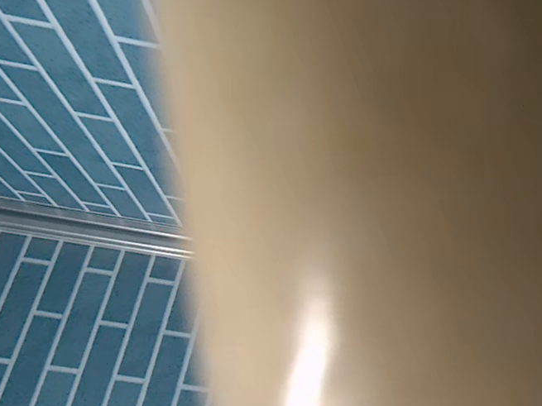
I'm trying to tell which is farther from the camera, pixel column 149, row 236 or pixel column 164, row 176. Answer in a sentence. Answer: Depth comparison of pixel column 149, row 236 and pixel column 164, row 176: the farther is pixel column 149, row 236.
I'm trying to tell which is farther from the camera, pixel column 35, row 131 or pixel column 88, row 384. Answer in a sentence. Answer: Depth comparison of pixel column 35, row 131 and pixel column 88, row 384: the farther is pixel column 88, row 384.
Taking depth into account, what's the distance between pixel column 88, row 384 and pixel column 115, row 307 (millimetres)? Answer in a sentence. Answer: Going straight from pixel column 88, row 384 to pixel column 115, row 307 covers 99 millimetres.
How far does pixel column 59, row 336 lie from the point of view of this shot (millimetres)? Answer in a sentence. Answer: The image puts pixel column 59, row 336 at a depth of 846 millimetres.
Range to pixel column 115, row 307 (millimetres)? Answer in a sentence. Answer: From where the picture was taken, pixel column 115, row 307 is about 854 millimetres away.
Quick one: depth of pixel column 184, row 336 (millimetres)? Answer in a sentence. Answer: The camera is separated from pixel column 184, row 336 by 823 millimetres.
